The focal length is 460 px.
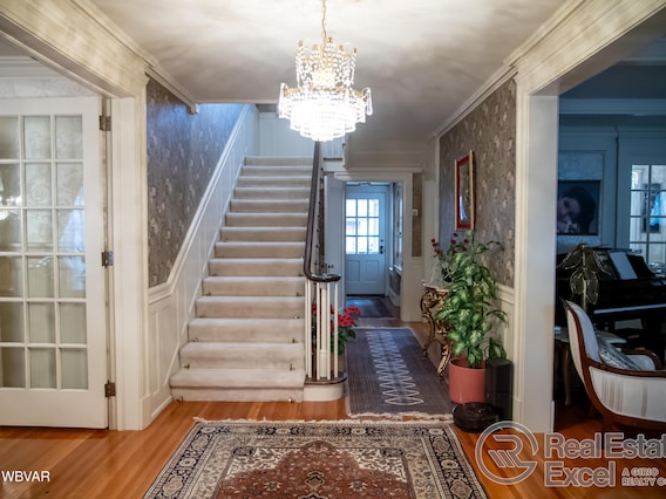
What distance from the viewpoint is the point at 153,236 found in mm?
3318

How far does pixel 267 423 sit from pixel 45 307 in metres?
1.71

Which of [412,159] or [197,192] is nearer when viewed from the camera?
[197,192]

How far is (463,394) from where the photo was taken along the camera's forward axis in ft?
11.4

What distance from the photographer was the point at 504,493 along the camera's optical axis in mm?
2360

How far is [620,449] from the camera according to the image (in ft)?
9.36

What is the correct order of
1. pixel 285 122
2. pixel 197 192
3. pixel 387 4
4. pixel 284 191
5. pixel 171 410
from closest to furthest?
1. pixel 387 4
2. pixel 171 410
3. pixel 197 192
4. pixel 284 191
5. pixel 285 122

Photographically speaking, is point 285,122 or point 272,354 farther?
point 285,122

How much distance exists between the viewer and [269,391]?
143 inches

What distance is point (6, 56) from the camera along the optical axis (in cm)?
308

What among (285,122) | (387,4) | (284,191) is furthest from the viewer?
(285,122)

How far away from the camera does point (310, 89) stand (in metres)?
2.27

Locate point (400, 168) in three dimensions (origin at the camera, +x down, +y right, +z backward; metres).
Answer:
(-1.18, 0.97, -6.68)

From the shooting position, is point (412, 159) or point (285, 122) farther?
point (285, 122)

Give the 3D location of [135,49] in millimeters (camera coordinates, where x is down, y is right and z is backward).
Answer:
(-1247, -1233, -2882)

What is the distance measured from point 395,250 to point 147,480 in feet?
22.2

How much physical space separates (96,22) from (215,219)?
276 centimetres

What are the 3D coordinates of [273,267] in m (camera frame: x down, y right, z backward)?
(0.19, -0.61, -4.79)

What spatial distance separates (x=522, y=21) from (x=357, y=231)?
22.9 ft

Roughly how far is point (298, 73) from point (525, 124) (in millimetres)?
1560

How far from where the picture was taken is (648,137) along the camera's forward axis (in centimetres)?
549

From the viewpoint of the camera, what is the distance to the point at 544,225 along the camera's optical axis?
299 cm

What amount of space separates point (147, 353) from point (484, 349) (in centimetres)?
252
